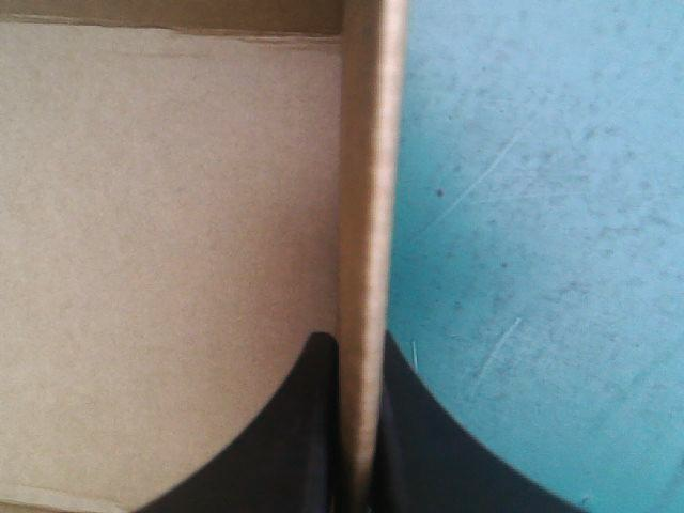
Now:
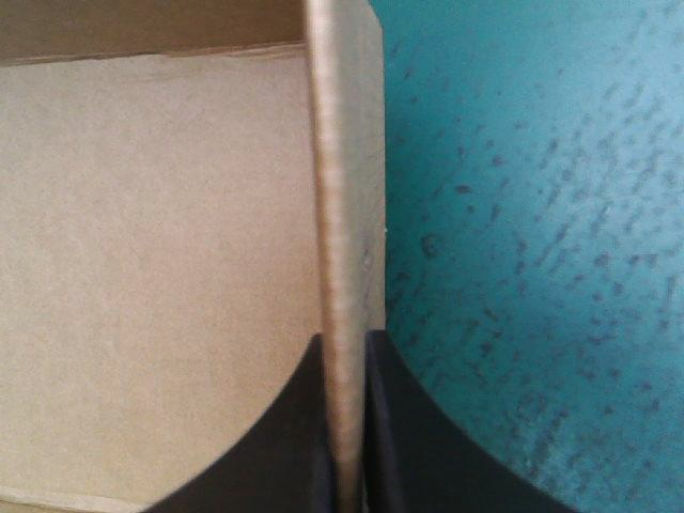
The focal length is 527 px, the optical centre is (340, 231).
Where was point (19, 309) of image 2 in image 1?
out of view
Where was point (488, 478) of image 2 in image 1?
on the gripper
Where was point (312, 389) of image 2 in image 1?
on the gripper
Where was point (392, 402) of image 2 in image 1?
on the gripper
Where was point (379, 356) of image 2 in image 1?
on the gripper
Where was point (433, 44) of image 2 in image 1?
out of view
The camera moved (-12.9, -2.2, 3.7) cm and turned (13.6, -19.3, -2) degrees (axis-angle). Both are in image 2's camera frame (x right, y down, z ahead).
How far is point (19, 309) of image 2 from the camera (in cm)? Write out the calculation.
Same point in image 1: out of view, so can't triangulate
Depth: about 20.7 cm
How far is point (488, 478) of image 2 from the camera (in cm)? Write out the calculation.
Same point in image 1: it moves with the camera, so can't triangulate
Depth: about 6.7 cm
